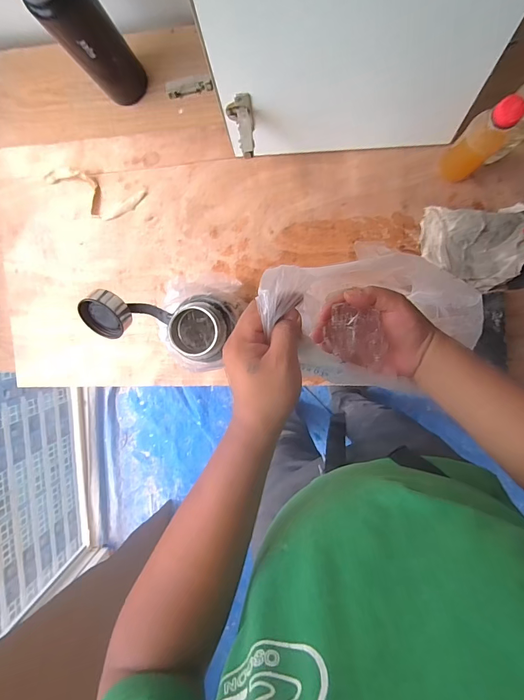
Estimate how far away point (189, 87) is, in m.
0.527
